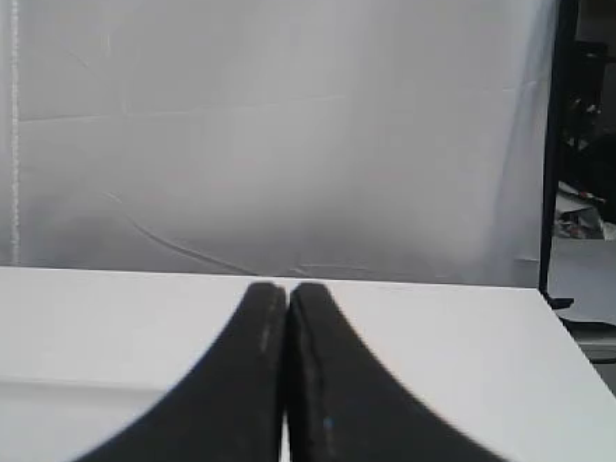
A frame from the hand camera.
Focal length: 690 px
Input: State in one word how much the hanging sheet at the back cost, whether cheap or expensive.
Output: Unknown
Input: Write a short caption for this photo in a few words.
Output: Bare white surface before a pale sheet
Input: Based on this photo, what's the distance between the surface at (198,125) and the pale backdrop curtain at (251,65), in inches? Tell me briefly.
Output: Approximately 3.7 inches.
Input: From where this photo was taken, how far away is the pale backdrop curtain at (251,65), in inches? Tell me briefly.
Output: I'd estimate 29.5 inches.
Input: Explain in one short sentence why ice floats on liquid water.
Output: Ice floats because it is less dense than liquid water.
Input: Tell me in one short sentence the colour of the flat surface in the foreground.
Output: The flat surface is white.
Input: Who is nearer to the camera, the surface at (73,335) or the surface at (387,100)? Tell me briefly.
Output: It's the surface at (73,335).
